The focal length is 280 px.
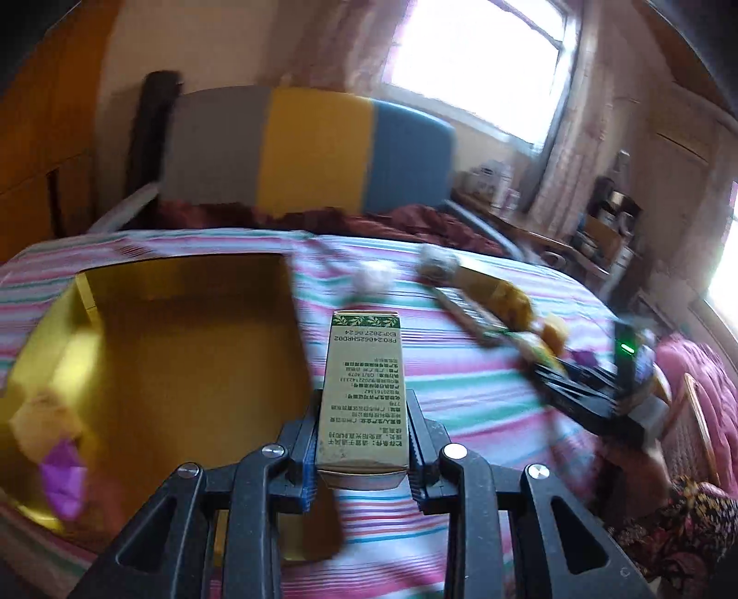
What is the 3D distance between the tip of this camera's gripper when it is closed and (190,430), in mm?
139

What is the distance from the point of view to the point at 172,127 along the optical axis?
0.632 metres

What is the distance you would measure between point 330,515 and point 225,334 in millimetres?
188

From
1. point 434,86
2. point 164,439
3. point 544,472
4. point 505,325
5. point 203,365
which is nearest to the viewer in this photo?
point 544,472

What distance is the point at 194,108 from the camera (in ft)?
2.071

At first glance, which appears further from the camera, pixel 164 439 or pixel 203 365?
pixel 203 365

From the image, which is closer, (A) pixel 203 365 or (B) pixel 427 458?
(B) pixel 427 458

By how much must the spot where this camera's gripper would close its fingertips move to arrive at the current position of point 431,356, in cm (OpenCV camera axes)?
(7.1, 0.1, 15.5)

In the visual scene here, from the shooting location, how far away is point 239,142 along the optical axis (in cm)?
73.8

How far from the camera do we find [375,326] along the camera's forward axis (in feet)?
0.392

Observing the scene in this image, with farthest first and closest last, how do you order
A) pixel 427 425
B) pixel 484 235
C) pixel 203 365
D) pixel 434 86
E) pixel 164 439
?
pixel 434 86 → pixel 484 235 → pixel 203 365 → pixel 164 439 → pixel 427 425

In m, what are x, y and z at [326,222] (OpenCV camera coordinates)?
(-0.068, -0.187, 0.507)

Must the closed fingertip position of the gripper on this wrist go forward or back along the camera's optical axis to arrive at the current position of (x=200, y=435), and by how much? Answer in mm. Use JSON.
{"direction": "forward", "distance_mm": 38}

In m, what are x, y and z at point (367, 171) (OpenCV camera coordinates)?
(0.017, -0.540, 0.915)

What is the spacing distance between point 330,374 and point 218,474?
55 mm

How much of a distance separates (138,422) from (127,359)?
0.241 ft

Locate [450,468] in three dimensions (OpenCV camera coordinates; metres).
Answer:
(0.026, 0.043, 0.073)

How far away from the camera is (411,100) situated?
105.1 cm

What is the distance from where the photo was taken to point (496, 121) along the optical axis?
1230 mm

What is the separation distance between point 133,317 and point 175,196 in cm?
77.9

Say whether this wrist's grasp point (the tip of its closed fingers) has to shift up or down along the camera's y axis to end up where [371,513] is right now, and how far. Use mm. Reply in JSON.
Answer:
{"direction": "down", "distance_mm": 86}

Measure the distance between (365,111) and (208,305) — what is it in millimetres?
931

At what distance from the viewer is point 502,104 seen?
1167 mm

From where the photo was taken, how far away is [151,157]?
2.229 feet

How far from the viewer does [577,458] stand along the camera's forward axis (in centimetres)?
20.4

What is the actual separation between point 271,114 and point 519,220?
120.7 cm

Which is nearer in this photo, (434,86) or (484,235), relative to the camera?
(484,235)
